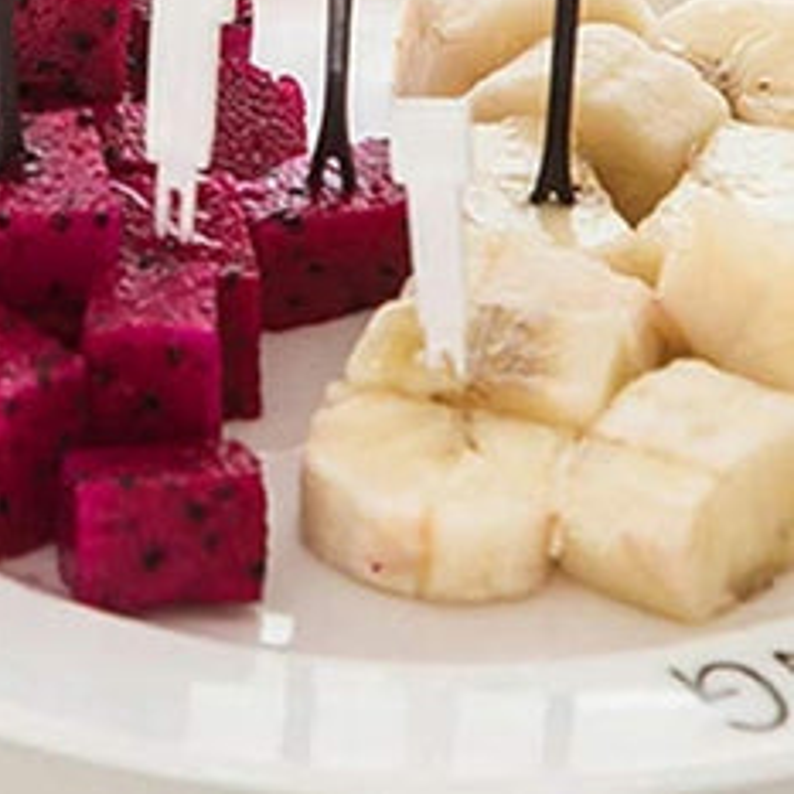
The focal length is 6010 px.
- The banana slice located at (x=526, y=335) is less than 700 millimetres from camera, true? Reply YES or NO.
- YES.
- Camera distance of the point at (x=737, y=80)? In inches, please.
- 20.5 inches or so.
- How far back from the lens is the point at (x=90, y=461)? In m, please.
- Roughly 0.477 metres from the viewpoint.
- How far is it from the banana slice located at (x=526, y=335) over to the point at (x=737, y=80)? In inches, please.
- About 1.9 inches, straight-line.
